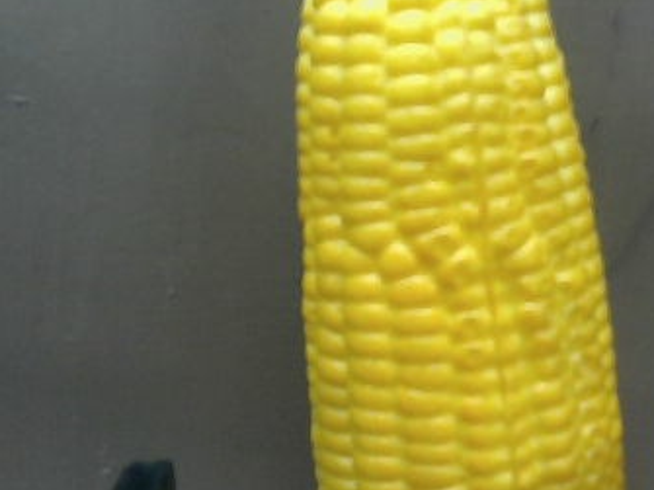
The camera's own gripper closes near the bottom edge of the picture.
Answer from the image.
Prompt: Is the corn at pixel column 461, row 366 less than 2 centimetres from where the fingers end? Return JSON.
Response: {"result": false}

